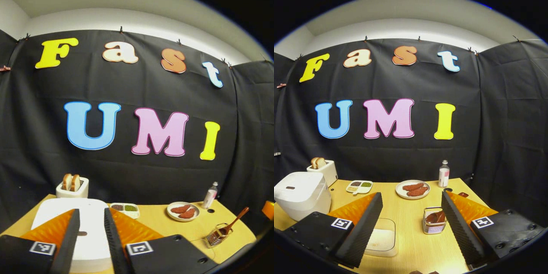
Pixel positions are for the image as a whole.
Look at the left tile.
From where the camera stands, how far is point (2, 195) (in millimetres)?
493

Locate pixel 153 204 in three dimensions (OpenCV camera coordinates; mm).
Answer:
(135, 455, 765)

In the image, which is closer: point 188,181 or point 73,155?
point 73,155

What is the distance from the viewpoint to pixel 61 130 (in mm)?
674

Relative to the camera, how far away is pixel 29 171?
613 millimetres

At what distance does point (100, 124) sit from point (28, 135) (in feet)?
1.410

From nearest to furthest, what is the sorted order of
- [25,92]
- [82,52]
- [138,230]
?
[138,230]
[25,92]
[82,52]

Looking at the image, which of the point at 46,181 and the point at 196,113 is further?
the point at 196,113

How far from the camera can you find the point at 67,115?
2.234 feet

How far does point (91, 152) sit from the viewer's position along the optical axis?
703 millimetres

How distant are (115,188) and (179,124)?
0.549 m

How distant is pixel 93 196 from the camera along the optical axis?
700 millimetres

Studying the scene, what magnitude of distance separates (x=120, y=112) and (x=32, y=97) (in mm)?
552

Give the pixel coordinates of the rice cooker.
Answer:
[80,236]

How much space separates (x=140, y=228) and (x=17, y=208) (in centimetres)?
98.4

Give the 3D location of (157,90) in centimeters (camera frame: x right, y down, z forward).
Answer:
(14.1, -31.1, 78.7)

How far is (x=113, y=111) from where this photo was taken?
2.388 ft

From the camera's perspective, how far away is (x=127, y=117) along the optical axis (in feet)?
2.428
